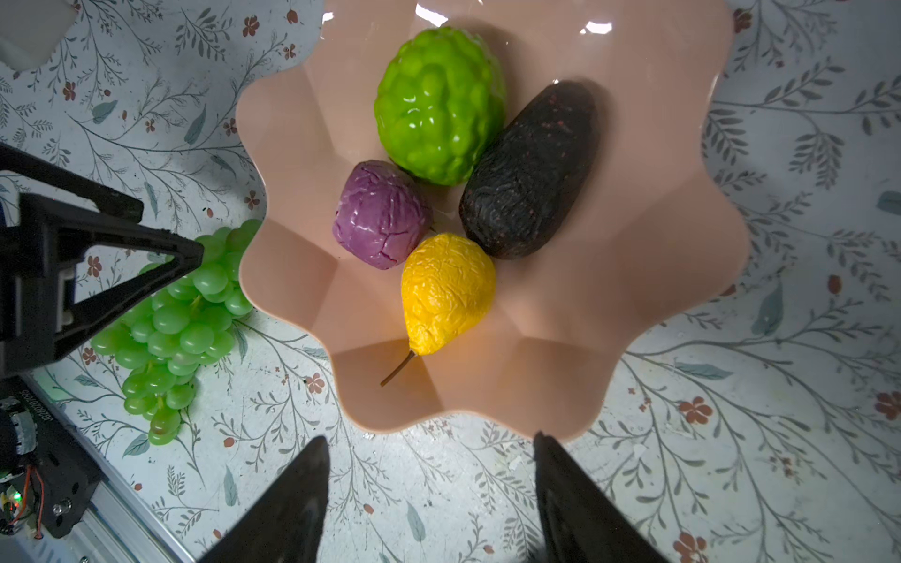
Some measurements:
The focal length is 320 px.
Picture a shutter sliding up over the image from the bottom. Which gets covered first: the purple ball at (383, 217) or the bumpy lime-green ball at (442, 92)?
the purple ball
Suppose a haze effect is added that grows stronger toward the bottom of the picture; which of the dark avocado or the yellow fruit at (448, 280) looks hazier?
the yellow fruit
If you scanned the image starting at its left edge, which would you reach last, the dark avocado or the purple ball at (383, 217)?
the dark avocado
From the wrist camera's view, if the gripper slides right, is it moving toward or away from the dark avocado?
toward
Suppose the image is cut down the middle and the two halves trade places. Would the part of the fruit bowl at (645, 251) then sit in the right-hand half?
no
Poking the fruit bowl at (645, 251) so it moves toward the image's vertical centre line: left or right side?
right
